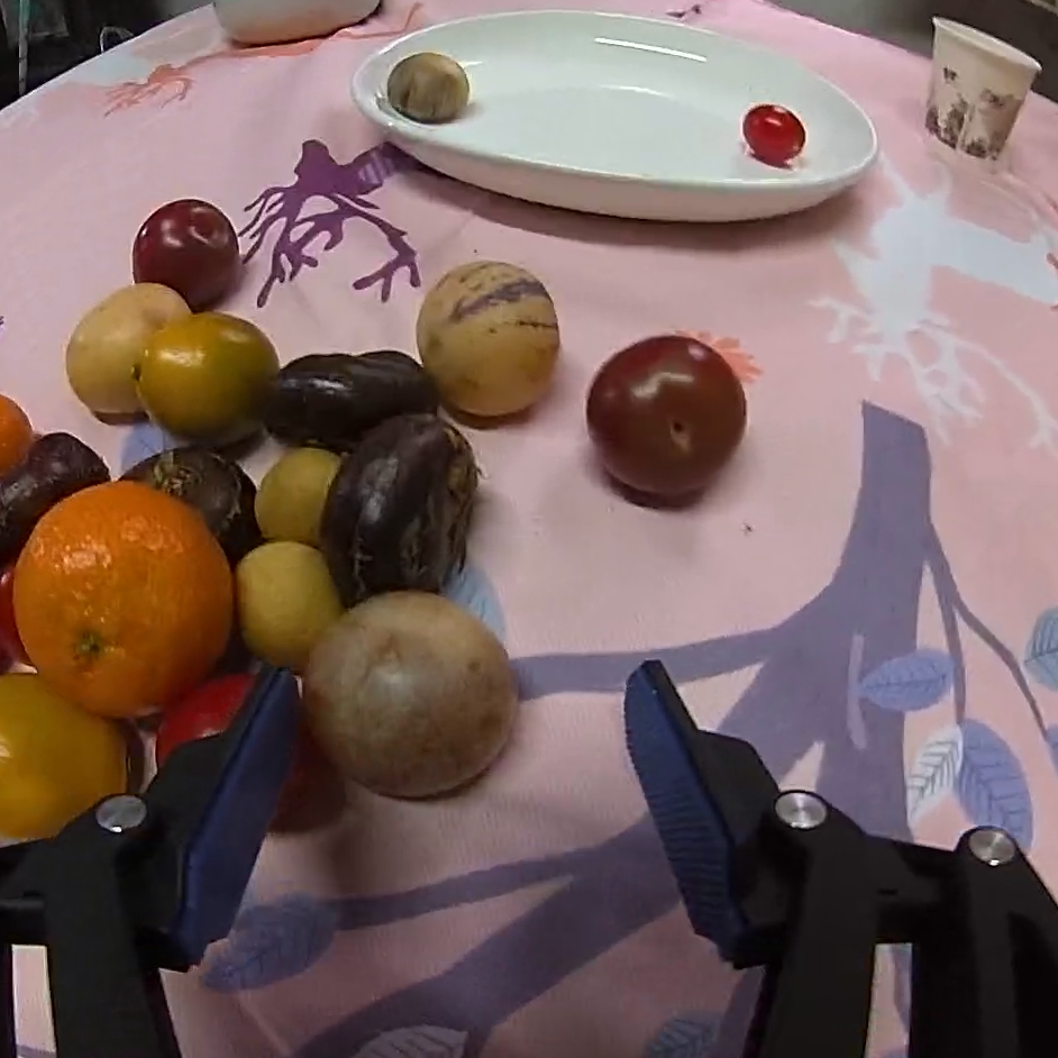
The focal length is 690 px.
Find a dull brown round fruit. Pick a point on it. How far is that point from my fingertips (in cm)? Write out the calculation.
Where the fingertips would meet: pixel (469, 693), depth ≈ 12.9 cm
Dull brown round fruit: pixel (407, 683), depth ≈ 11.9 cm
Forward = object depth − fingertip depth = 11.9 − 12.9 = -1.0 cm
Right of the fingertips ≈ -1.1 cm
Down from the fingertips ≈ -0.5 cm
Straight-line distance = √(forward² + right² + down²) = √((-1.0)² + (-1.1)² + (-0.5)²) = 1.6 cm
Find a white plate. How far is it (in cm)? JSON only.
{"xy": [594, 110], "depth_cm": 31.3}
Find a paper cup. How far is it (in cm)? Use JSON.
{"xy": [981, 80], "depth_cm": 25.0}
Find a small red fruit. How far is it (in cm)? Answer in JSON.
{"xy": [775, 136], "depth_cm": 26.2}
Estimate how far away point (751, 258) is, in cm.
23.2
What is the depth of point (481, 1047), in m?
0.099
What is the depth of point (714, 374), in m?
0.154
